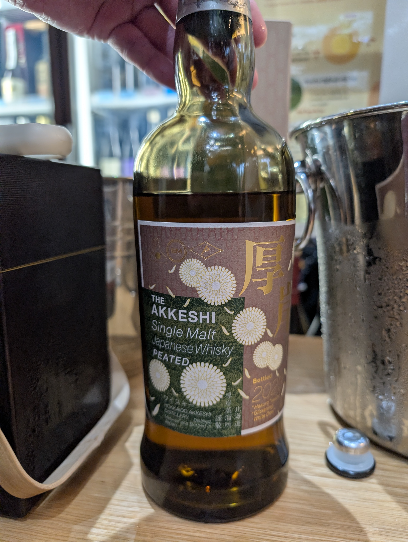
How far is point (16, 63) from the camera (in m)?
1.394
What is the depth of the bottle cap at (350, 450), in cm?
21.5
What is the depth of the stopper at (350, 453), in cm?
21.5
